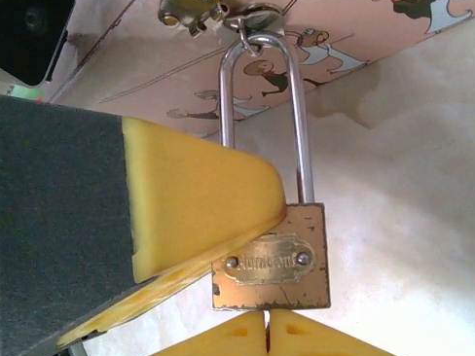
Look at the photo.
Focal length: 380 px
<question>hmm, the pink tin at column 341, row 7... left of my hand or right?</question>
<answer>Right</answer>
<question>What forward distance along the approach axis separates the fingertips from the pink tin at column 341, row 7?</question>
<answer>4.6 centimetres</answer>
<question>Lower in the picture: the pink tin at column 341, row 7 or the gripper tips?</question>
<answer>The gripper tips</answer>
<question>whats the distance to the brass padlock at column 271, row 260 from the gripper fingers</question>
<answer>1.7 centimetres</answer>
